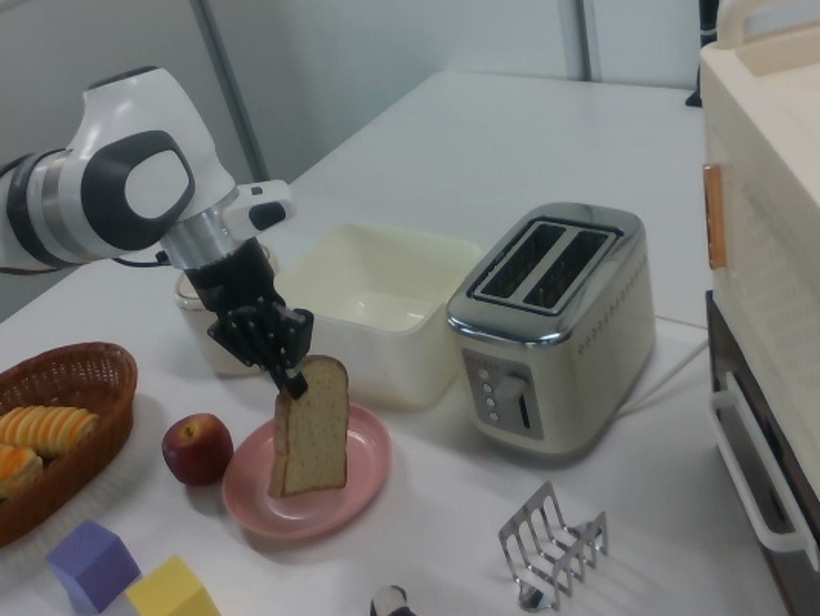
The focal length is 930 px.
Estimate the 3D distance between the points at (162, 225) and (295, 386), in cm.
25.5
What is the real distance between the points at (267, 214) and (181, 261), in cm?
9.0
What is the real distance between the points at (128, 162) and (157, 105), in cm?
7.5
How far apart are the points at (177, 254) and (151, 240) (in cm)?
8.2
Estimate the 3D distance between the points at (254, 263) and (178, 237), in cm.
7.7
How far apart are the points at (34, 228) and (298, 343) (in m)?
0.264
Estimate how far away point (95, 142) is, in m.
0.754
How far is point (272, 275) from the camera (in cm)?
90.3
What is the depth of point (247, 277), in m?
0.873
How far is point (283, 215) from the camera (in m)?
0.864
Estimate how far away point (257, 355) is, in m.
0.938
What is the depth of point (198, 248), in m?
0.843
